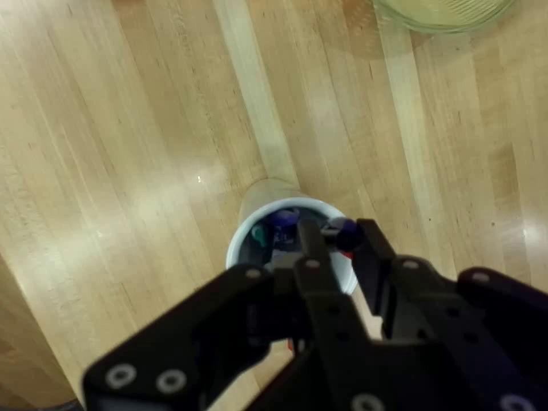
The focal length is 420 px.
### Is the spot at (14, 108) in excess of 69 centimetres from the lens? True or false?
false

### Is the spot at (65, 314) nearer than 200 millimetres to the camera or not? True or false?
false

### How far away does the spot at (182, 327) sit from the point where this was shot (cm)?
9.6 centimetres

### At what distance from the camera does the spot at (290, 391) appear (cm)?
8.2 centimetres

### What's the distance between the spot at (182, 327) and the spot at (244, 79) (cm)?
30.7 centimetres

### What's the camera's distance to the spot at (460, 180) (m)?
0.420 metres

